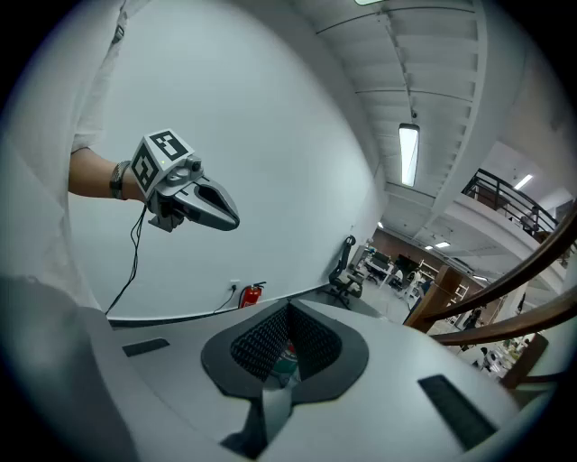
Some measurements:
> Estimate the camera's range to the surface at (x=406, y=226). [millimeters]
about 4502 millimeters
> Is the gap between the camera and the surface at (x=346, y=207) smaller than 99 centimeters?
no
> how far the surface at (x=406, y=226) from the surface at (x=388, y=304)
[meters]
about 3.155 meters
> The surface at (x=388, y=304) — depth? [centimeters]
about 336.8 centimeters
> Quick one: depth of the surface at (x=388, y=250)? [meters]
about 5.524 meters
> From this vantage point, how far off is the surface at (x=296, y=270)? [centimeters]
about 154.5 centimeters
